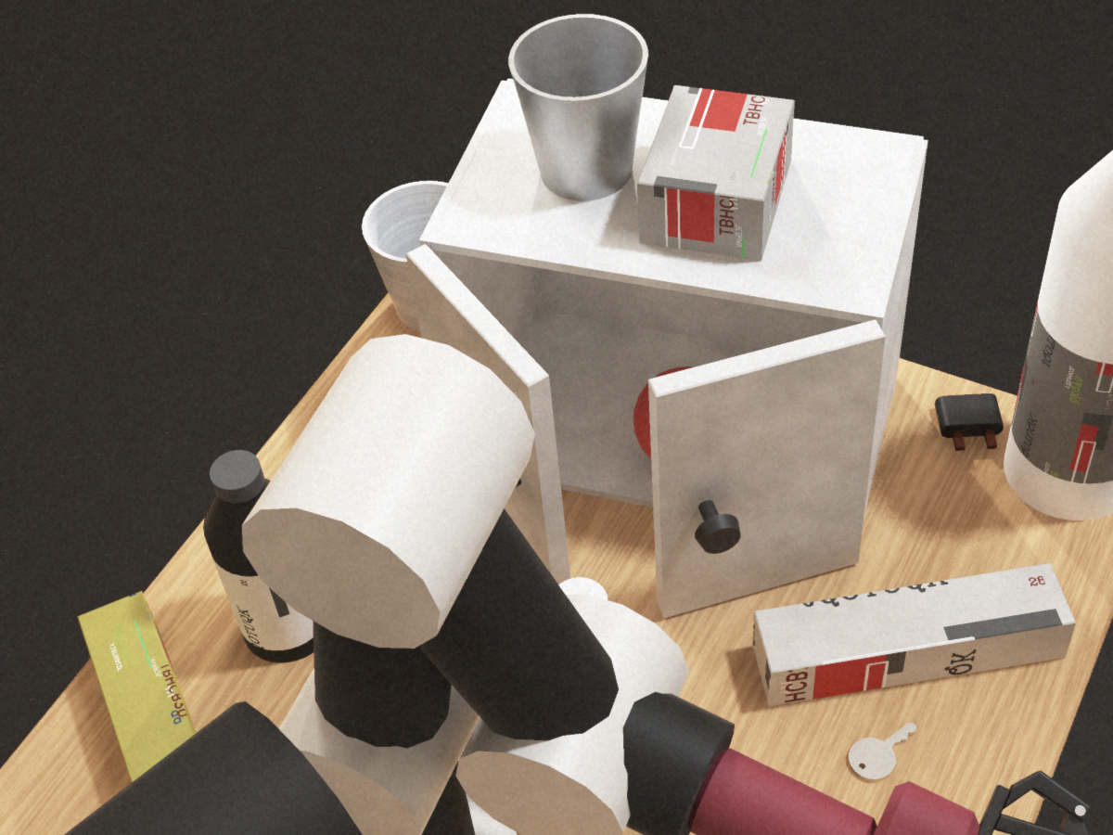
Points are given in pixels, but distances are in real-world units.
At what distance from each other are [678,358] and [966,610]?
305mm

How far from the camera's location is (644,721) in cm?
76.4

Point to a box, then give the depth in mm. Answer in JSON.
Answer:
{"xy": [912, 634], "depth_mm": 1008}

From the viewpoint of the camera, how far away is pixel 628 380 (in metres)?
1.205

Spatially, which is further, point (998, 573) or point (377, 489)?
point (998, 573)

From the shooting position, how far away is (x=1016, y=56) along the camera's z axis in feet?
9.318

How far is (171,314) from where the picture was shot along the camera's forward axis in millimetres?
2569

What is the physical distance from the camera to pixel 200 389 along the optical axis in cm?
246.0

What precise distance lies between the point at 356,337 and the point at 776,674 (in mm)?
446

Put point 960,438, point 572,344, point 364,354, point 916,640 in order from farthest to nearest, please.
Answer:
point 572,344 → point 960,438 → point 916,640 → point 364,354

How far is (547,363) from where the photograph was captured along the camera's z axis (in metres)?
1.222

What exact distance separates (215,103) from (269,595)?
2048 millimetres

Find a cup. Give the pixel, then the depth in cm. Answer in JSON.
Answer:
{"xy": [582, 128], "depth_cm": 96.1}

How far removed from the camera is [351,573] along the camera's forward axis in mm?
622

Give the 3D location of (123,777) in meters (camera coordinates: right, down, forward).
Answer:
(-0.270, 0.224, 1.027)

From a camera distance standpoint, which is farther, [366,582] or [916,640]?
[916,640]

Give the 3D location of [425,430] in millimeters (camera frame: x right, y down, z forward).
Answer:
(-50, 5, 626)

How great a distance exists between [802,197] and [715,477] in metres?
0.181

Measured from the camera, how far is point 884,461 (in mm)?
1149
